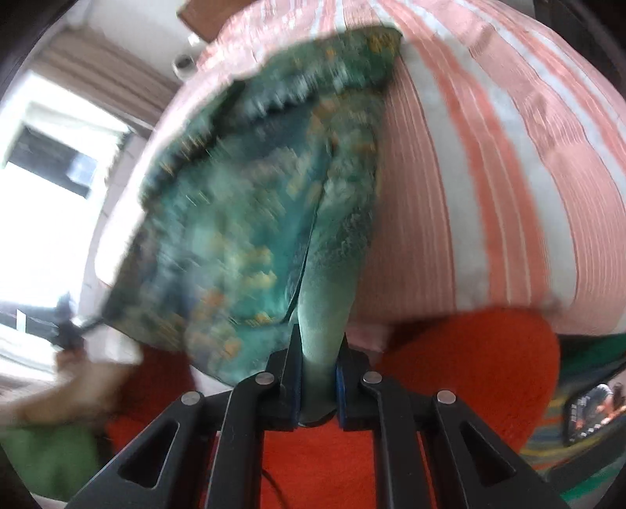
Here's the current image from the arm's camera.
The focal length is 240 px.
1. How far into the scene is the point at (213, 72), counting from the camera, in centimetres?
72.1 centimetres
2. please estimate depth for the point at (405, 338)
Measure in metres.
0.161 metres
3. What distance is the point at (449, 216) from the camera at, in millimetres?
166 millimetres
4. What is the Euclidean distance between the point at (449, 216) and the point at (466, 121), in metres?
0.120 metres
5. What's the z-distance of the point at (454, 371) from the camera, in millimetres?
136 millimetres
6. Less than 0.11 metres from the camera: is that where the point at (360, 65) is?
Nope
